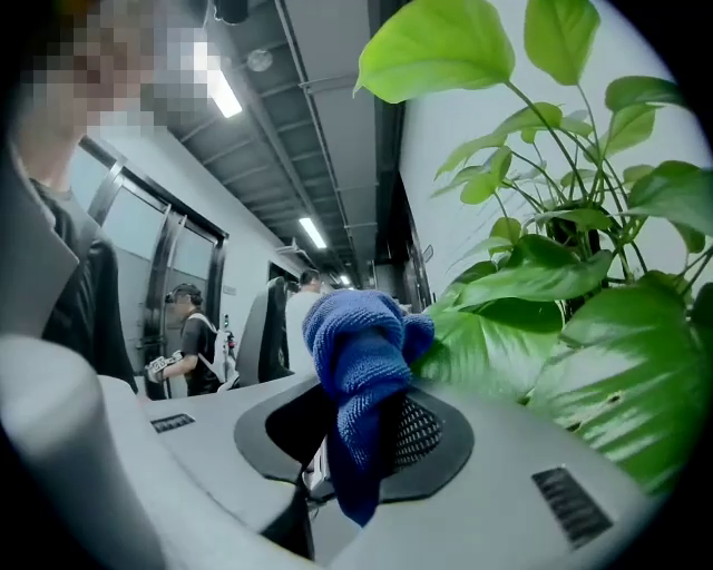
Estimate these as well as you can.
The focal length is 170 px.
Input: hey which is further back, the spot at pixel (276, 263) or the spot at pixel (247, 169)
Reply in plain English.
Output: The farther one is the spot at pixel (276, 263).
Input: Does the camera see the spot at pixel (223, 199) from a shorter distance than the spot at pixel (250, 267)? Yes or no?
Output: yes
Input: Any idea how far the spot at pixel (223, 199) is from the spot at pixel (276, 263)? Reply in plain English.
Output: 6.1 ft
Input: Is the camera more than 9.9 ft away from the spot at pixel (352, 143)? Yes or no?
Output: no
